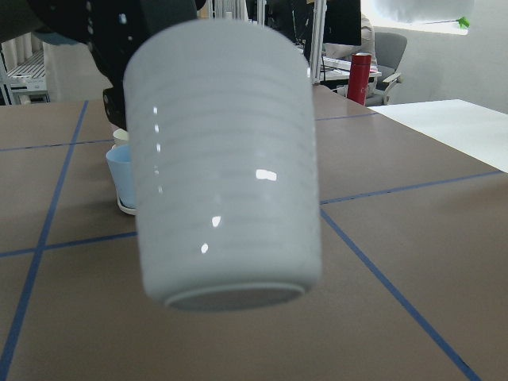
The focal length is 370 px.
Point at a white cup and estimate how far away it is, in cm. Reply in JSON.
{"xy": [221, 125], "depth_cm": 11.1}
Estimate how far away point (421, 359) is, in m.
0.338
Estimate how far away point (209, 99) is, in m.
0.113
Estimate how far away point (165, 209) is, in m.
0.111
